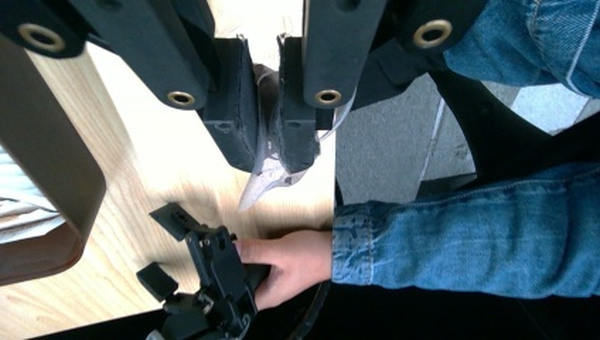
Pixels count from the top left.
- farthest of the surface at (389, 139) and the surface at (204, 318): the surface at (389, 139)
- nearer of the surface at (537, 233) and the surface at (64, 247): the surface at (64, 247)
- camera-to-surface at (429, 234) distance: 11.9 inches
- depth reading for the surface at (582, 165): 11.8 inches
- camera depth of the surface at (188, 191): 11.1 inches
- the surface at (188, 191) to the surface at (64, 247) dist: 3.9 inches
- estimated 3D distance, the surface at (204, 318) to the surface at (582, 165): 14.9 inches
